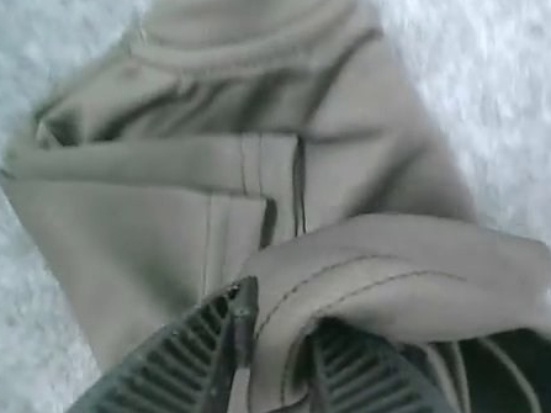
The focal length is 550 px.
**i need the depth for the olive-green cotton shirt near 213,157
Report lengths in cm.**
17.8

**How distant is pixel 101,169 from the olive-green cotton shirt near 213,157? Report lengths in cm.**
3.5

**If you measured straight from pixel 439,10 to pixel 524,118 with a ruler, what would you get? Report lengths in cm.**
5.0

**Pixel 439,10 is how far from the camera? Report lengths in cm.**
19.1

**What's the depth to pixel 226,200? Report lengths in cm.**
17.7

